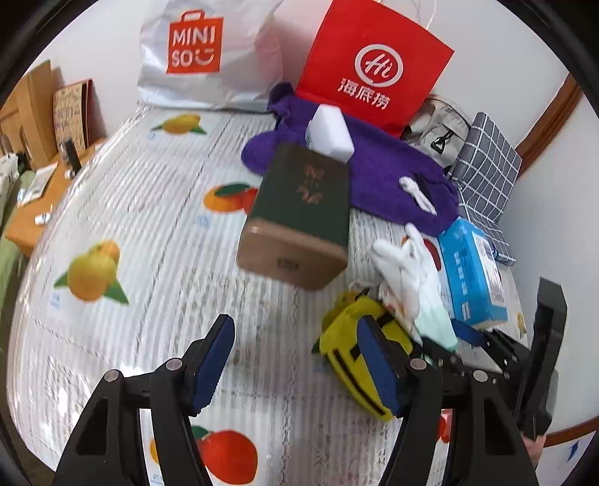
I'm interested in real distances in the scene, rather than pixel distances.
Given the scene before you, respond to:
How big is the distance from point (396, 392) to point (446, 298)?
0.269m

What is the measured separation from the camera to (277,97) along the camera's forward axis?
31.8cm

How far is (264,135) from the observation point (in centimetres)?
23.8

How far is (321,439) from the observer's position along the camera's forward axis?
5.76 inches

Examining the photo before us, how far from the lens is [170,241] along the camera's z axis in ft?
0.617

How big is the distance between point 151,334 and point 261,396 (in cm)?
9.8

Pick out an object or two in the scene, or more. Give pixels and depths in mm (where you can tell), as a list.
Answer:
- purple towel (374,165): 354 mm
- dark green box (300,209): 167 mm
- yellow pouch (352,337)
- checked cushion (487,165)
- white sponge block (330,131): 233 mm
- glove (408,262): 226 mm

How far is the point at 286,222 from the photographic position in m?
0.158

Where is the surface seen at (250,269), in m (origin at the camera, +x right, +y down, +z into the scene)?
(-0.039, 0.008, 0.195)

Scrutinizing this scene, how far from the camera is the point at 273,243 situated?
15.7cm

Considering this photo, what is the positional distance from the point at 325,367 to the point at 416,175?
40.1cm

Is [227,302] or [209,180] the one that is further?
[209,180]

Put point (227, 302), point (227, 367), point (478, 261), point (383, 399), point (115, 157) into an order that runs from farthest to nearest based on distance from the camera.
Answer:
point (478, 261) → point (115, 157) → point (227, 302) → point (227, 367) → point (383, 399)

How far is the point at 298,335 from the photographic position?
18.6 centimetres

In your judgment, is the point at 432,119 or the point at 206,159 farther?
the point at 432,119

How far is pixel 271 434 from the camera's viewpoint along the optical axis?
139 millimetres

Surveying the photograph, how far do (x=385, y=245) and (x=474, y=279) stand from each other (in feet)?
0.490

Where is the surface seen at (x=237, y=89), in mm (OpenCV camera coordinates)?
(-88, -256, 268)
